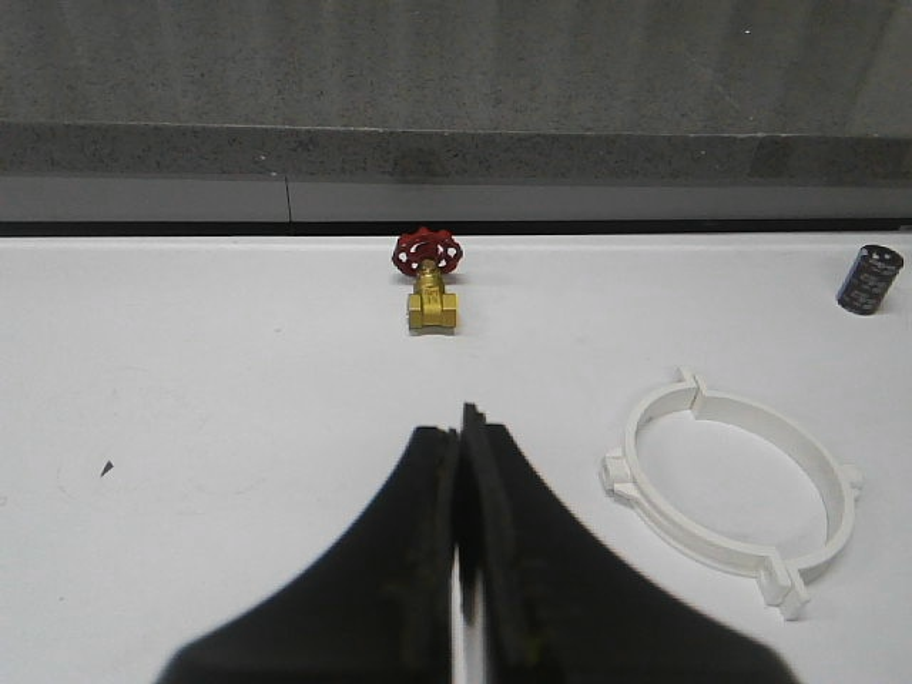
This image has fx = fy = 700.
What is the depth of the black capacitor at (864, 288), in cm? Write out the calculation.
Actual size ≈ 5.3 cm
Opposite edges: (853, 313), (885, 248)
Size in pixels = √((885 − 853)² + (313 − 248)²) = 72 px
Depth = focal length × actual size / size in pixels = 700 × 5.3 / 72 = 51.5 cm
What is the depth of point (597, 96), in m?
0.583
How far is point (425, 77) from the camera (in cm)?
59.7
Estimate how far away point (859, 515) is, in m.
0.394
